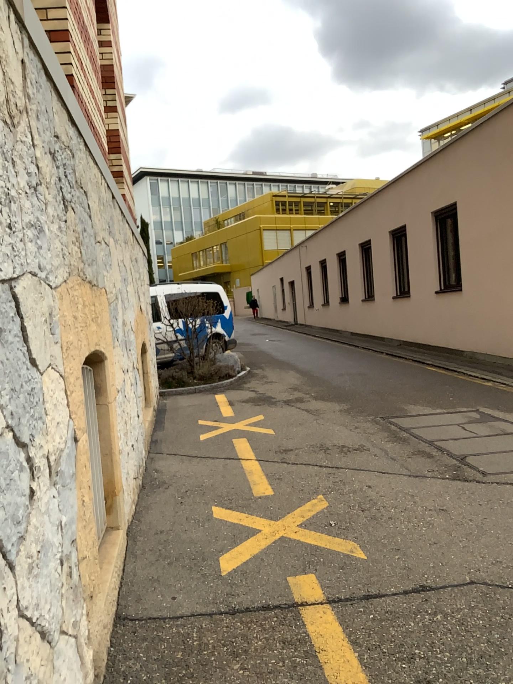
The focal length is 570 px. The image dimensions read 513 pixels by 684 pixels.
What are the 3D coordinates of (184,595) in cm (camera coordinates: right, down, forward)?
(-35, 128, 280)

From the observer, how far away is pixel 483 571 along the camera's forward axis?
113 inches

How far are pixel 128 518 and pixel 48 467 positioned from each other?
2.14m

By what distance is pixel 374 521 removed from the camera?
3.57 meters

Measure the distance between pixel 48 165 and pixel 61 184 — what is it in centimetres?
21

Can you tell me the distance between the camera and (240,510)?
387 cm

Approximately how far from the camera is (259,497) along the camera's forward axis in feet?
13.5

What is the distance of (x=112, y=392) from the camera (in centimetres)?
328

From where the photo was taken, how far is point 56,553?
5.57 feet

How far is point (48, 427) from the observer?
5.83 feet

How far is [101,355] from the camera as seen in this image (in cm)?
312

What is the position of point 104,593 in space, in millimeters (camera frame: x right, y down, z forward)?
(-592, 1012, 2234)

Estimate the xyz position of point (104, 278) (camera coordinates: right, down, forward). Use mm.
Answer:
(-912, -342, 3445)

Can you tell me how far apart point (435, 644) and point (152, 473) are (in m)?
2.89

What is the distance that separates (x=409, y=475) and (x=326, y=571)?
1664 millimetres

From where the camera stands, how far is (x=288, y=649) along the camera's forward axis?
233 centimetres

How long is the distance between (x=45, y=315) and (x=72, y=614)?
37.5 inches

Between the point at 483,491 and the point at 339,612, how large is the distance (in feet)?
6.08

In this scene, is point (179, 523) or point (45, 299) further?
point (179, 523)
